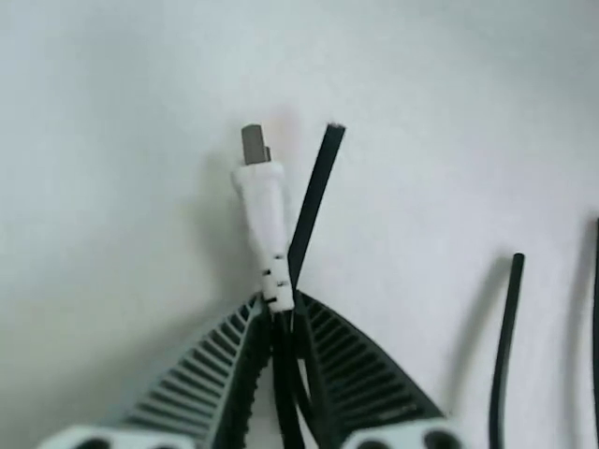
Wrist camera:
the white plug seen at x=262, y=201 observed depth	12.5 cm
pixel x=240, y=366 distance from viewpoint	9.8 cm
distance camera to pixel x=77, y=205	14.0 cm
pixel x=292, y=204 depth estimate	14.7 cm
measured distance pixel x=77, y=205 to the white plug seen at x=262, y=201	6.4 cm
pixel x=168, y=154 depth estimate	14.5 cm
